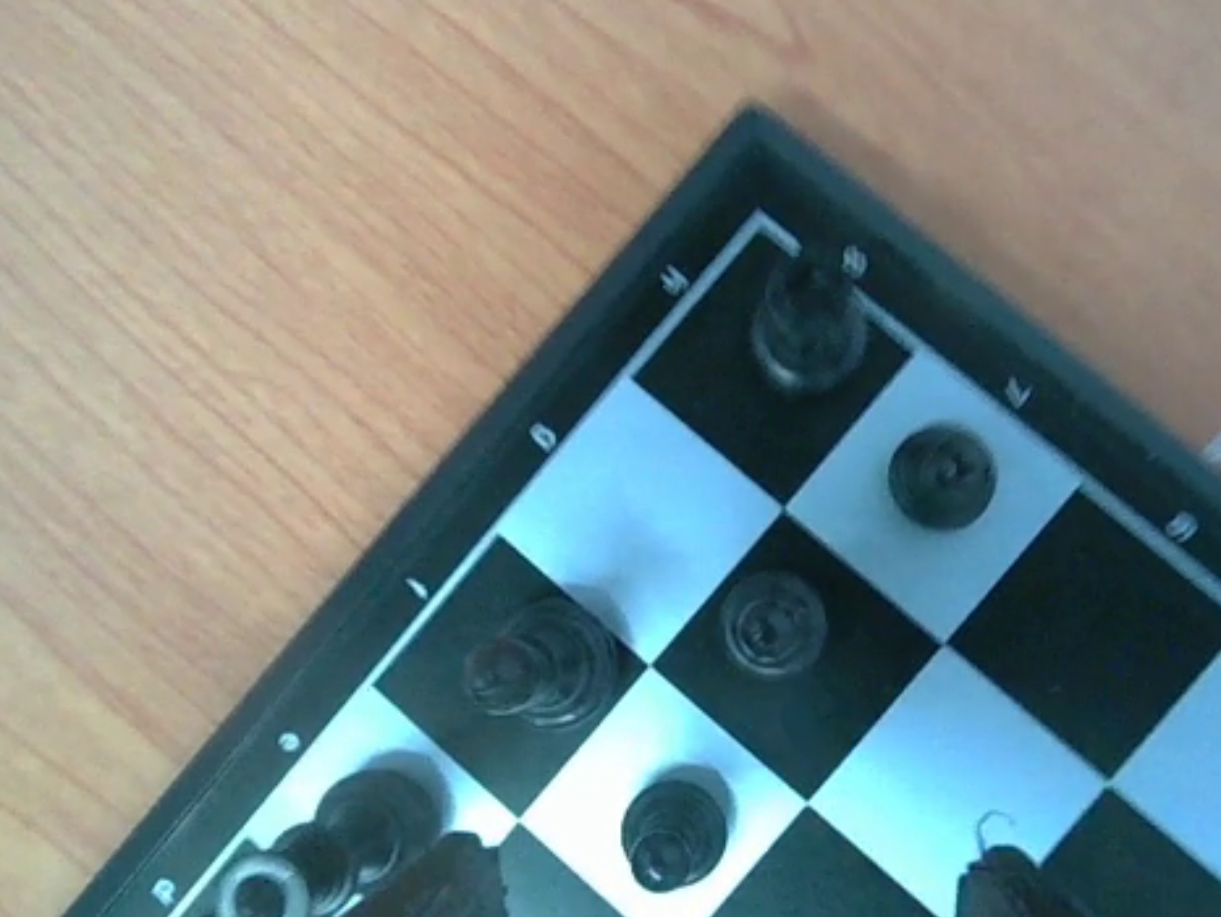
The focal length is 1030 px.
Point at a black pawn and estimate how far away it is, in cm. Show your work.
Location: (944, 478)
Opposite edges: (889, 476), (994, 476)
Span in the image = 994 − 889 = 105 px
Actual span ≈ 1.5 cm
Distance = focal length × actual span / span in the image = 1030 × 1.5 / 105 = 14.7 cm
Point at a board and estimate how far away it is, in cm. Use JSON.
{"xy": [1120, 679], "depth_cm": 15.2}
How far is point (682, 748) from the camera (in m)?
0.16
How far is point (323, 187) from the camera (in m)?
0.18
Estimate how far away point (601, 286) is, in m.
0.16
